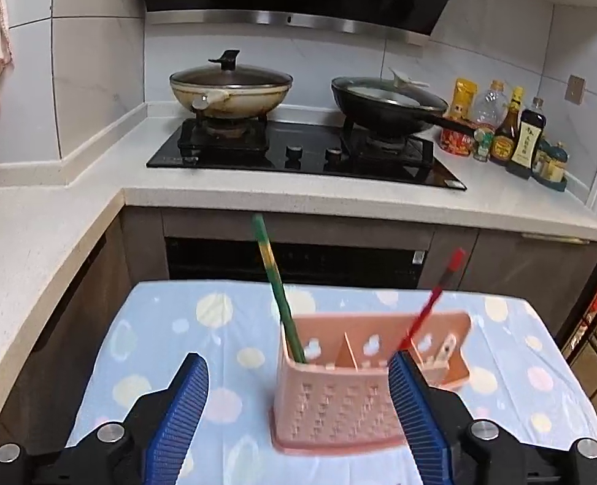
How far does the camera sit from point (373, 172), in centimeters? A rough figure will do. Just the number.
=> 87
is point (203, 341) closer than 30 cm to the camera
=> nope
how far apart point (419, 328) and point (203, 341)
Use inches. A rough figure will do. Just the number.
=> 11
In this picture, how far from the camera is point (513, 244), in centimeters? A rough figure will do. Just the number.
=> 84
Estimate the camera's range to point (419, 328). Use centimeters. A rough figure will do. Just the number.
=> 35
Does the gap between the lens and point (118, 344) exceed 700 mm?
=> nope
